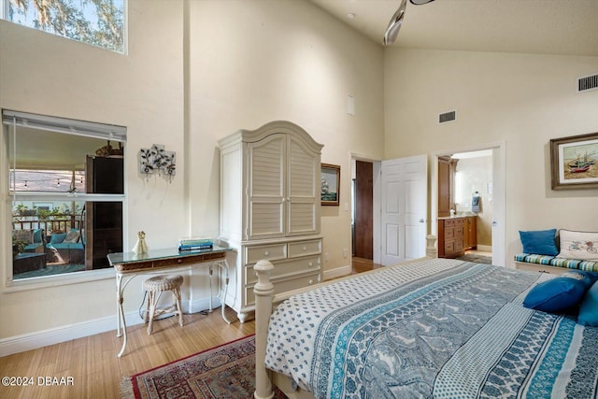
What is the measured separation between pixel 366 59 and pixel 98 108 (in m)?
4.37

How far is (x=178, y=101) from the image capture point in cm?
289

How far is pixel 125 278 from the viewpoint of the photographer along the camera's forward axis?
263 centimetres

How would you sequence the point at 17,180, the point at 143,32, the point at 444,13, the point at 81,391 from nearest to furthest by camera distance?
the point at 81,391
the point at 17,180
the point at 143,32
the point at 444,13

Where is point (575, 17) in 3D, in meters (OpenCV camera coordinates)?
(2.72, -1.79, 2.57)

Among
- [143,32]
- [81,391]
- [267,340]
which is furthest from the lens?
[143,32]

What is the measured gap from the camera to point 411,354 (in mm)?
945

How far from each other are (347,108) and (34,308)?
182 inches

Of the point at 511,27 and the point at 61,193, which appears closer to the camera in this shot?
the point at 61,193

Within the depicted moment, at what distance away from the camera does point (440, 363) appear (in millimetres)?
901

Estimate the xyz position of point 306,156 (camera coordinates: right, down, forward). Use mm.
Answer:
(86, -530, 3215)

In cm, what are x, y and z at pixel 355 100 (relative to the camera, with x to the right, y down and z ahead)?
(102, -179, 471)

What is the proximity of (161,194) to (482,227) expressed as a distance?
7266 mm

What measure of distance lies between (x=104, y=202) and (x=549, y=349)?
3.32m

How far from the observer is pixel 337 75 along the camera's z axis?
4422 mm

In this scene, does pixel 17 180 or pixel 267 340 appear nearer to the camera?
pixel 267 340

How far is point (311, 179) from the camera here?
329cm

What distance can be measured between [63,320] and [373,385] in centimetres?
277

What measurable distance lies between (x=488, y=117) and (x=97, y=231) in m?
5.30

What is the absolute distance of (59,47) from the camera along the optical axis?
90.6 inches

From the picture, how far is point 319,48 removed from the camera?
4.17 m

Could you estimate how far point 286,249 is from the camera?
299 cm
